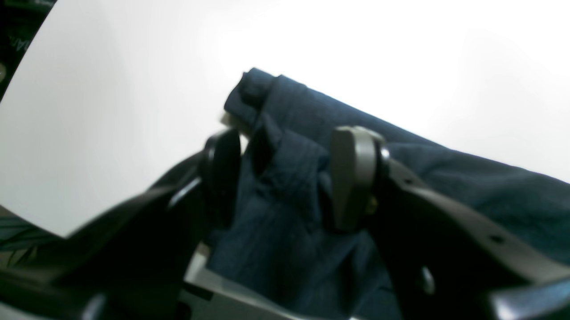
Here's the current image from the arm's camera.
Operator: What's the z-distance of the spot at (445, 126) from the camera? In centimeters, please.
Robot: Approx. 18.5 centimeters.
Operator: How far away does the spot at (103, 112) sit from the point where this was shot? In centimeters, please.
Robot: Approx. 17.1 centimeters.
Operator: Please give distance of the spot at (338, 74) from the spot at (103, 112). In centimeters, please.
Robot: Approx. 17.4 centimeters.
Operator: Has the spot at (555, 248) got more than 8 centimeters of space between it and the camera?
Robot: Yes.
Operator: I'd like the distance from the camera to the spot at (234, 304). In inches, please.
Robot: Approx. 6.0 inches.
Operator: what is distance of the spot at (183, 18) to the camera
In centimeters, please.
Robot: Approx. 19.0 centimeters.
